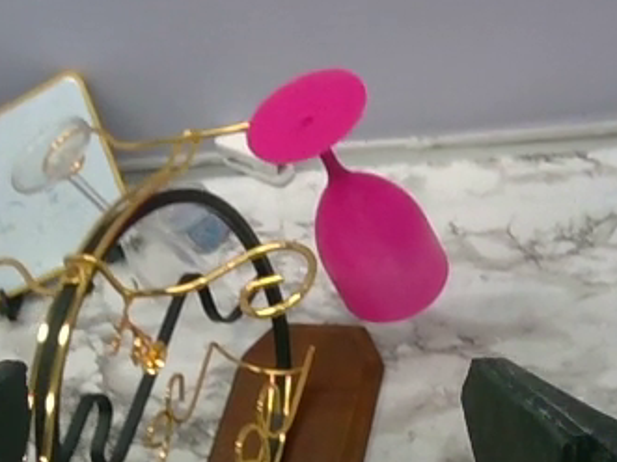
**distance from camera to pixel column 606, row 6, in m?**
about 0.605 m

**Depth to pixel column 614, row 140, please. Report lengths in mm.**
about 672 mm

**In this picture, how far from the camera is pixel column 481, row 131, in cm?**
about 74.2 cm

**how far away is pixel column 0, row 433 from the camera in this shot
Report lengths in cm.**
about 12.8 cm

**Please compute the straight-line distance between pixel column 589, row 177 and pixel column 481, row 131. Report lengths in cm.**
about 12.6 cm

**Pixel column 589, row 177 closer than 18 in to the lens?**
no

